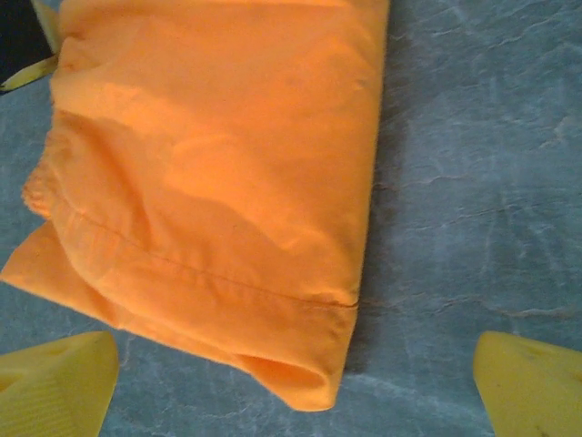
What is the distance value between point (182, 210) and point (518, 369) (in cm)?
14.0

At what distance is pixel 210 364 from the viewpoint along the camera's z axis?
0.217 m

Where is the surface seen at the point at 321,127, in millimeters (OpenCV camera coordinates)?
(10, -34, 138)

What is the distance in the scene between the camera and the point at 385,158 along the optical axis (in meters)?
0.164

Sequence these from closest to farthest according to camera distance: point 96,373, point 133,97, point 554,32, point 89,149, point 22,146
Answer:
point 96,373, point 554,32, point 133,97, point 89,149, point 22,146

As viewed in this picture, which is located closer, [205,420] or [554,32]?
[554,32]

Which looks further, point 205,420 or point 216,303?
point 205,420

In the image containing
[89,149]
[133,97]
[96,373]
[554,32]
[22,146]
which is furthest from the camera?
[22,146]

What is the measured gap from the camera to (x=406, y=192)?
15.9 cm

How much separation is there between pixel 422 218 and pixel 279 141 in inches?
2.76

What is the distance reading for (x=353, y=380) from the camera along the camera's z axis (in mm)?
170

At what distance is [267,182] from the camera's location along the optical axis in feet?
0.477

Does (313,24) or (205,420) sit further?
(205,420)

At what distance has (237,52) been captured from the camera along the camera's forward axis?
5.94 inches

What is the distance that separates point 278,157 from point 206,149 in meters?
0.034

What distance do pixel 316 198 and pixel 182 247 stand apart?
0.227ft

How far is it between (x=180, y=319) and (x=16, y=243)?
30.4 cm

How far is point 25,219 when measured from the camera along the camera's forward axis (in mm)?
346

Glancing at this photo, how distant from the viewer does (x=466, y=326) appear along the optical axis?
145 mm

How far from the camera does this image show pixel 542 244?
0.132 meters

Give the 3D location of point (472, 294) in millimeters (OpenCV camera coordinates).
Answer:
(73, 32, 144)

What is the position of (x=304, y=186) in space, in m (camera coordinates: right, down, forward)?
(0.004, -0.012, 0.141)

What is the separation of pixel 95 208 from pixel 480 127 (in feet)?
0.630
